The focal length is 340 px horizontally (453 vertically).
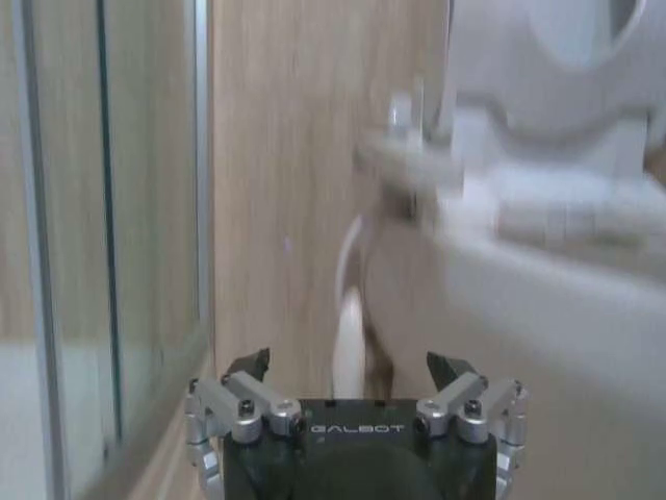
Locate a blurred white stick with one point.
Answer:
[349,349]

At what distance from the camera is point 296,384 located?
856 mm
